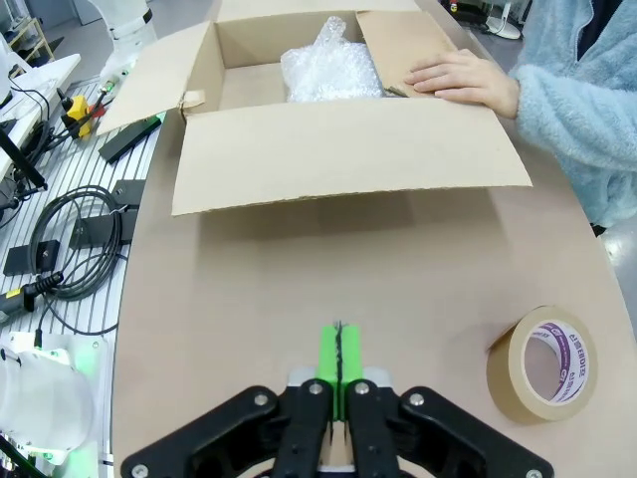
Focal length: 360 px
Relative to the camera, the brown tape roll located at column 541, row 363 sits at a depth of 306mm.
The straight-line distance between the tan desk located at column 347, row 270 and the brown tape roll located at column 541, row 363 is 233mm.
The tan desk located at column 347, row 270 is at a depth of 366mm.
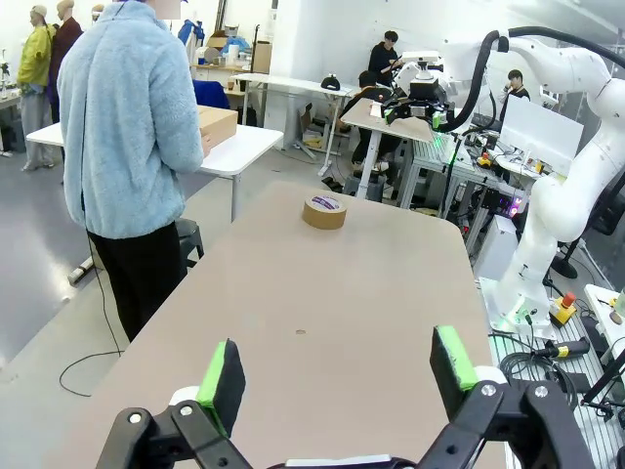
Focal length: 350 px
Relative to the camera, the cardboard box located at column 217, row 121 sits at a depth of 1238mm.
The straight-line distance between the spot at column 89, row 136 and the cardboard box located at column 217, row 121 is 644mm.
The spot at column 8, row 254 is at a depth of 1769mm.
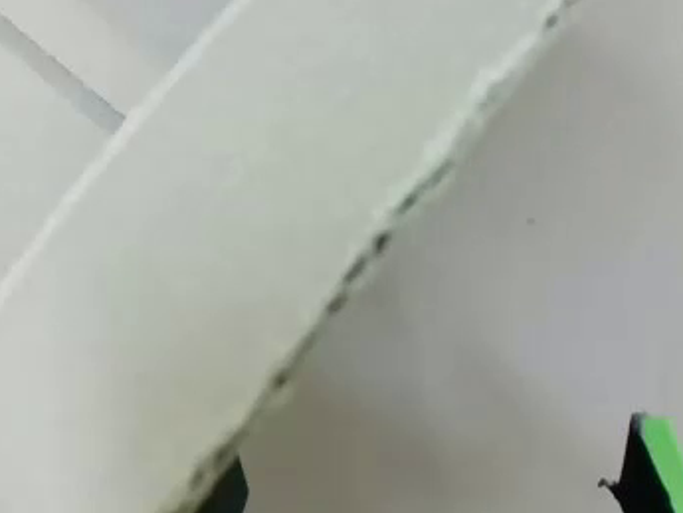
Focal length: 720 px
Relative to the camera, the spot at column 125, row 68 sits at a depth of 262mm.
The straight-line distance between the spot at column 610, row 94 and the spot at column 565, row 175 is 42mm.
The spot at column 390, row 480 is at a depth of 249mm.
